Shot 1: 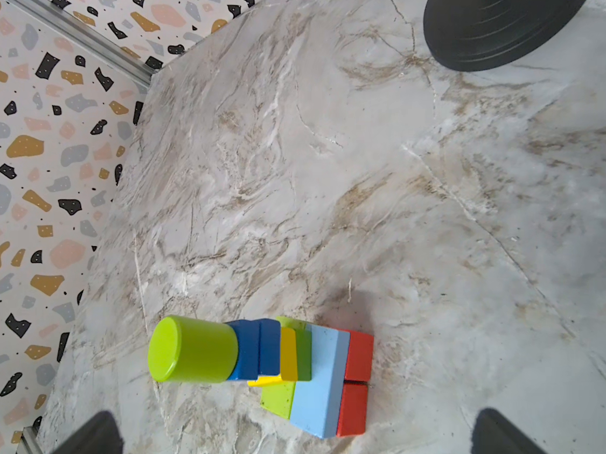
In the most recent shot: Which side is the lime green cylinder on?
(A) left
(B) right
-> A
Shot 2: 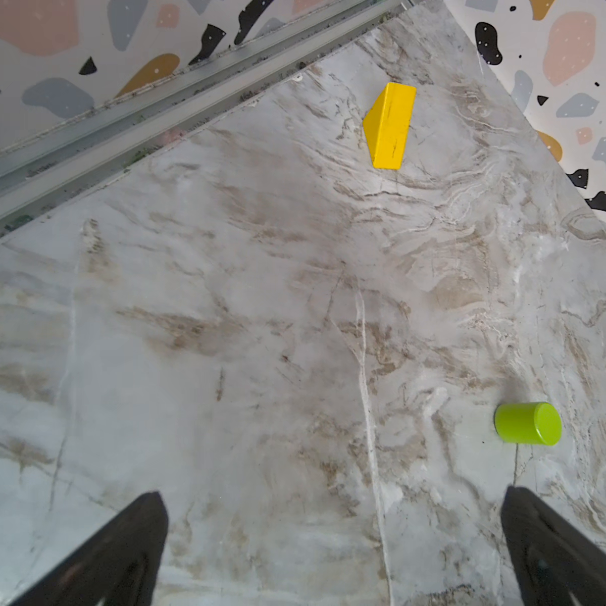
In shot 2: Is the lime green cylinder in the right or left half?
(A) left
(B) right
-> B
